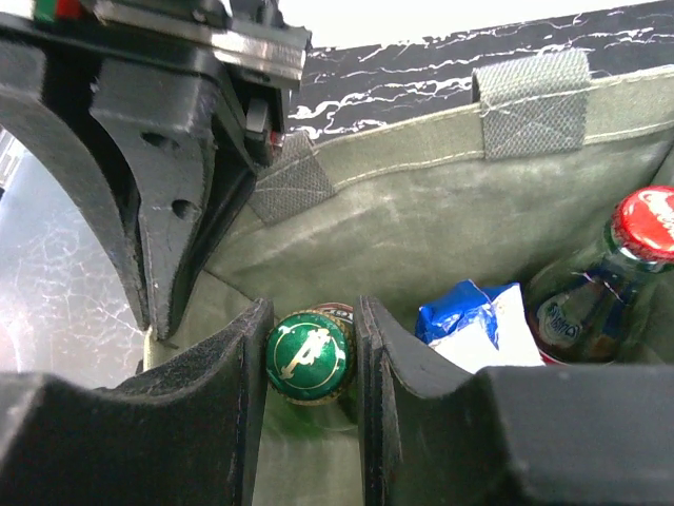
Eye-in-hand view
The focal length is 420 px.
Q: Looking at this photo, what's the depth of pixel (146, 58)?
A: About 8.2 centimetres.
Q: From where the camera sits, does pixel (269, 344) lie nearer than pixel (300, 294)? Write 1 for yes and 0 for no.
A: 1
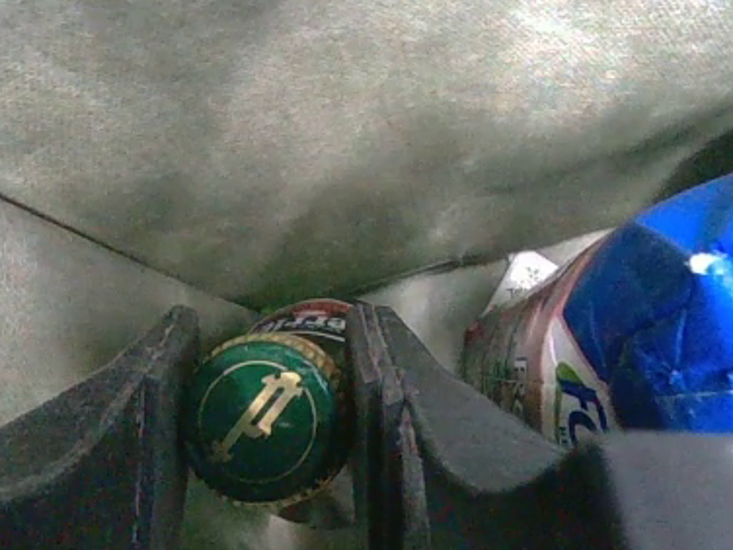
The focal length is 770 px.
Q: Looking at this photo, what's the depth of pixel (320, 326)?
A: About 15.5 centimetres.
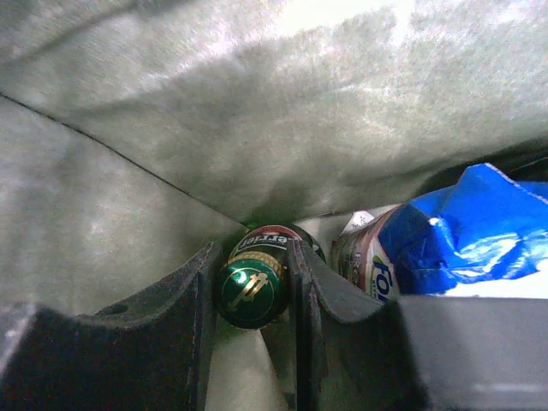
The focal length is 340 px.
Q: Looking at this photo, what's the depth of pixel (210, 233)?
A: About 19.0 centimetres.
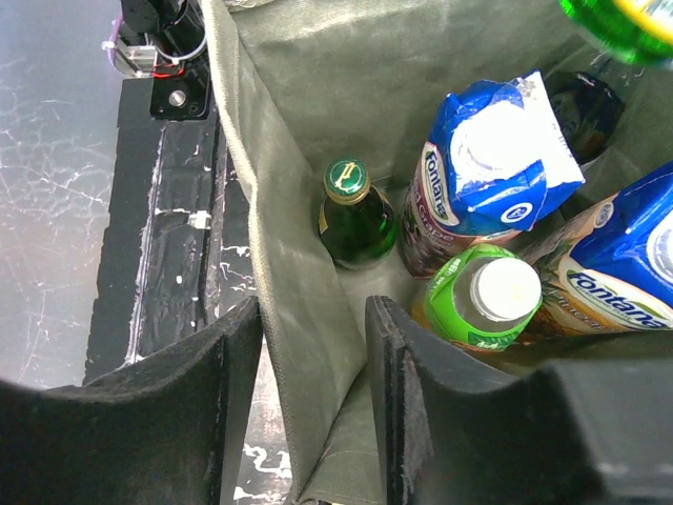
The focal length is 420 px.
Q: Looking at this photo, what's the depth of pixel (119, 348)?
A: About 43.9 centimetres.
